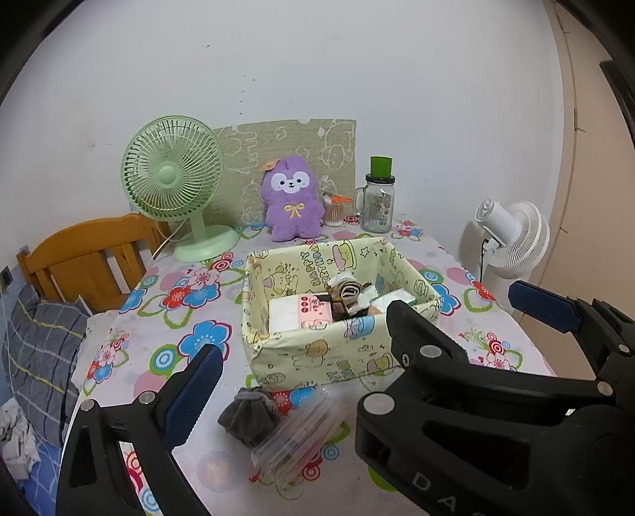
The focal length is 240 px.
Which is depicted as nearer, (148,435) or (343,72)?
(148,435)

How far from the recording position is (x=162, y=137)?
0.316 meters

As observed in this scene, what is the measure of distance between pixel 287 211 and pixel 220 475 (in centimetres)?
50.2

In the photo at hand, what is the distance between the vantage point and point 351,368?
239mm

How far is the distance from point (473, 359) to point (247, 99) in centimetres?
71.0

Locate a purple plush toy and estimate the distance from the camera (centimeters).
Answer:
[292,199], 53.1 centimeters

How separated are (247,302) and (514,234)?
0.802 metres

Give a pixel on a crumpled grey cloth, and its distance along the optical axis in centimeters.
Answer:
(250,417), 19.1 centimeters

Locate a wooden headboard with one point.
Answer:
(91, 254)

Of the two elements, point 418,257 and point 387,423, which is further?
point 418,257

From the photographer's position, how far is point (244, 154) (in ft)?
1.830

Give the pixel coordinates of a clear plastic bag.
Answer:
(302, 441)

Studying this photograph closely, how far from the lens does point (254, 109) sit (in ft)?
1.629

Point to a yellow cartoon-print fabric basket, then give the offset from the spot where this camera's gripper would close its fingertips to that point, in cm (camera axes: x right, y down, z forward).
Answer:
(337, 353), offset (1.7, 3.6, 8.7)

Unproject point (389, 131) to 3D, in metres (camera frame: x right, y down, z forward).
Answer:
(0.196, -0.410, 0.578)

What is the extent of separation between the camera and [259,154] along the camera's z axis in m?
0.567

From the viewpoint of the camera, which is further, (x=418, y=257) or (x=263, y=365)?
(x=418, y=257)

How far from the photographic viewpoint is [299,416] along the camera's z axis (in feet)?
0.658

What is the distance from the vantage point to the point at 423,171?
654 millimetres

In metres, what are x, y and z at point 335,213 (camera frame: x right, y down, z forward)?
(0.038, -0.163, 0.606)

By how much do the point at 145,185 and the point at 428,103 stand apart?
75.6cm

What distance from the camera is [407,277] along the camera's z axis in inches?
10.88

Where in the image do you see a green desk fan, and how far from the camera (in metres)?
(175, 175), 0.354 metres
